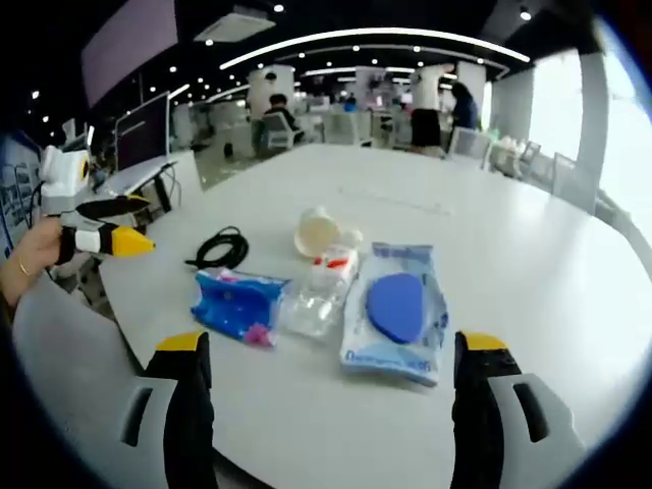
Which is closer: point <404, 169>, point <463, 236>?
(A) point <463, 236>
(B) point <404, 169>
(A)
How far is it from point <404, 169> over to point <202, 344>?
(A) 79 cm
(B) 41 cm
(A)
What depth does the camera see point <487, 139> at?
(A) 147 cm
(B) 93 cm
(A)
I want to know how far point <202, 344> is from the camera.
(A) 4 cm
(B) 8 cm
(C) 2 cm
(B)
